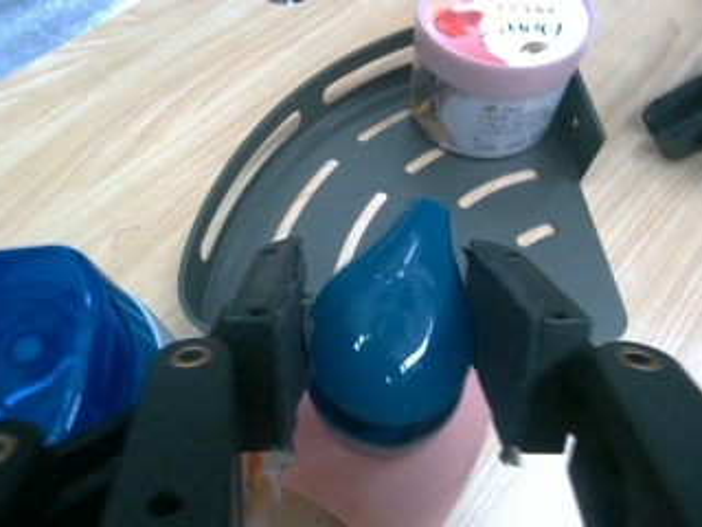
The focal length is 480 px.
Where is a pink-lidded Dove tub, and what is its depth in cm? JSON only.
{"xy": [499, 47], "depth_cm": 24.6}
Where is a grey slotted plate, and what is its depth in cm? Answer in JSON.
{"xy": [538, 207], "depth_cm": 28.0}
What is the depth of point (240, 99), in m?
0.336
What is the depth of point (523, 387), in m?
0.080
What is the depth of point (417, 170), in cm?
29.6
